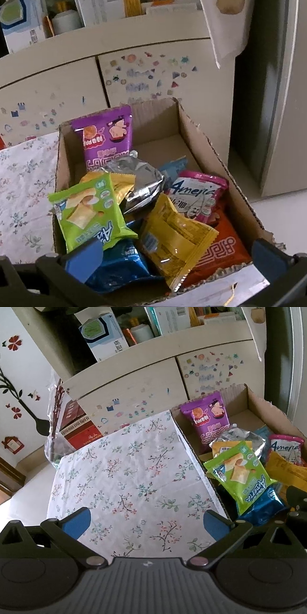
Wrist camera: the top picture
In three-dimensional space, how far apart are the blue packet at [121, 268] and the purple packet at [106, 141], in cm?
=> They're about 19.0 cm apart.
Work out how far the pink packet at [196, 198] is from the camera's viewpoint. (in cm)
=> 25.1 cm.
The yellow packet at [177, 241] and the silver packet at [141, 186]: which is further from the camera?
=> The silver packet is farther.
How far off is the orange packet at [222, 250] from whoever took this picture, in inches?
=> About 7.9 in.
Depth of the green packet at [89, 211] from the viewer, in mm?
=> I'd estimate 213 mm.
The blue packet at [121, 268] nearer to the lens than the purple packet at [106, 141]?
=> yes
